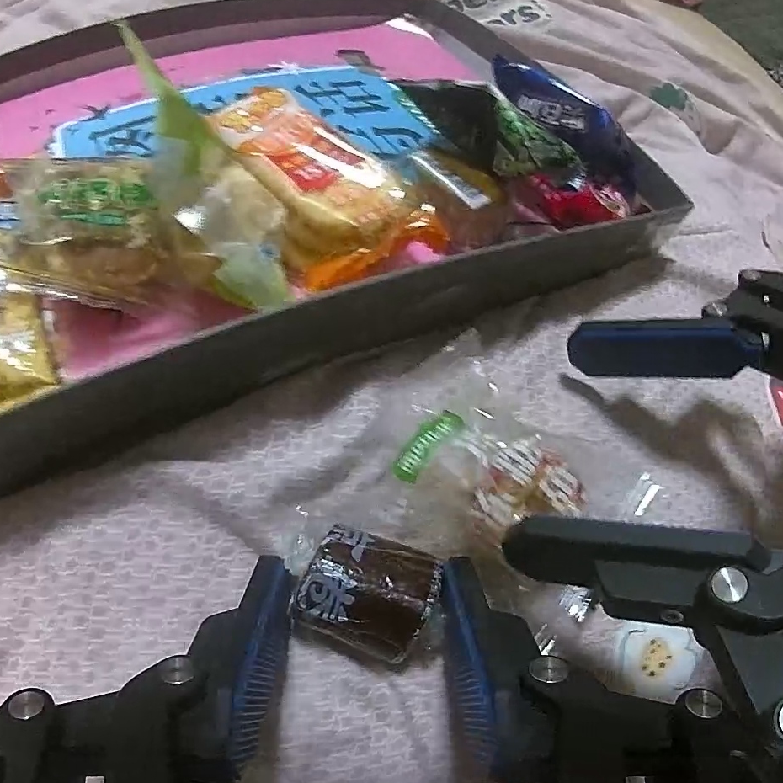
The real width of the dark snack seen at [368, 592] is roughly 3 centimetres.
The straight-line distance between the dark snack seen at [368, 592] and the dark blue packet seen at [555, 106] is 20 centimetres.
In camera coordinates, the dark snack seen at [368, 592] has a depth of 11 centimetres.
